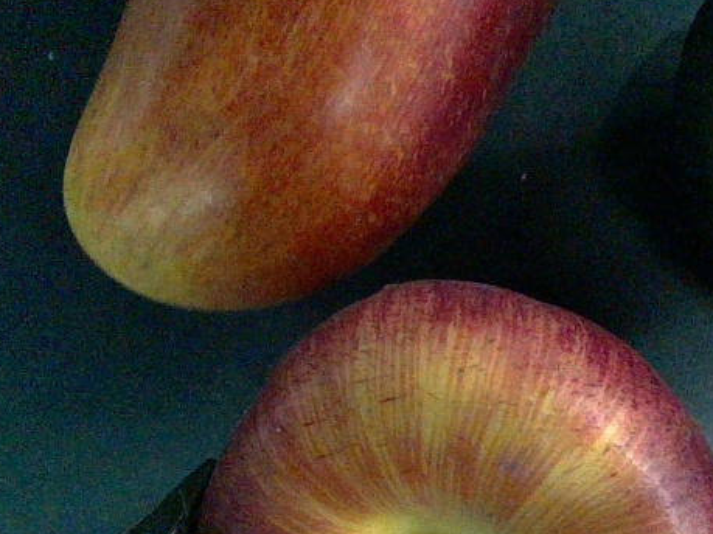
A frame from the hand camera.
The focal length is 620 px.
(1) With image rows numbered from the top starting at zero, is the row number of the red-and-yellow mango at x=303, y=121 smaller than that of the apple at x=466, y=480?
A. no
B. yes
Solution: B
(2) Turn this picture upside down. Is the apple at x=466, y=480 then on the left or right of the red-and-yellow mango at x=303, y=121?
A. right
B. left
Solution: B
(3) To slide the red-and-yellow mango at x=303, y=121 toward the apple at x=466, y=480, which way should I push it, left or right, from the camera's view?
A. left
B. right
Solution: B
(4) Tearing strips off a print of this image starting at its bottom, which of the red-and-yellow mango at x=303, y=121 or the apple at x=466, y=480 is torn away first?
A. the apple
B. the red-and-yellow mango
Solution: A
